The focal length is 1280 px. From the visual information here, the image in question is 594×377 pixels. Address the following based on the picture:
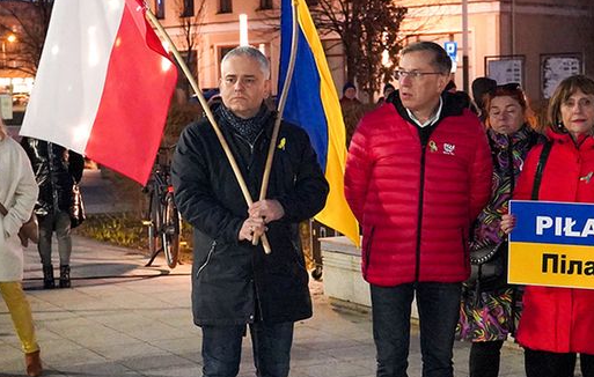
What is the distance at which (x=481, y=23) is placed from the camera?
165ft

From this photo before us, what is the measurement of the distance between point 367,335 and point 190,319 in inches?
68.7

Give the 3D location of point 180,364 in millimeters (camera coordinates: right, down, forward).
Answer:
(-834, 1259, 9108)

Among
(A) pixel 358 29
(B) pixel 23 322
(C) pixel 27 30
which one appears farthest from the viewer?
(C) pixel 27 30

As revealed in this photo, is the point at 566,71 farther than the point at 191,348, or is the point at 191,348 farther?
the point at 566,71

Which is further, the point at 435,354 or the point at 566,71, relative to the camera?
the point at 566,71

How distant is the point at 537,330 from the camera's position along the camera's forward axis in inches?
238

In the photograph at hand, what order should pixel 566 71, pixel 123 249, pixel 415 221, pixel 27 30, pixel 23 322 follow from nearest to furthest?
1. pixel 415 221
2. pixel 23 322
3. pixel 123 249
4. pixel 566 71
5. pixel 27 30

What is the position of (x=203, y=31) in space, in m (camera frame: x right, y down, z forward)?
(-4.35, -7.28, 59.43)

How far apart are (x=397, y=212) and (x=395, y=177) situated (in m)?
0.17

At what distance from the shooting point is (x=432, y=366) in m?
6.23

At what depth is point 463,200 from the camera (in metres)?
6.15

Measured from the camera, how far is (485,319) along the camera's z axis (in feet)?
22.6

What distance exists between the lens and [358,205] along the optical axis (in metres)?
6.26

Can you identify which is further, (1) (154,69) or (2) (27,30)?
(2) (27,30)

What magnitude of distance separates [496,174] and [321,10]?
38.4 meters

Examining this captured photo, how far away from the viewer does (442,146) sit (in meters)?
6.08

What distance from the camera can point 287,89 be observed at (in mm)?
6868

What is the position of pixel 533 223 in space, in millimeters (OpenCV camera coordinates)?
(1115, 167, 6072)

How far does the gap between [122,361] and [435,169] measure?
396 cm

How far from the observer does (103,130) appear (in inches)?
258

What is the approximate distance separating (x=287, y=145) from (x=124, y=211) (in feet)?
49.0

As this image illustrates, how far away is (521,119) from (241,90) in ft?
6.10
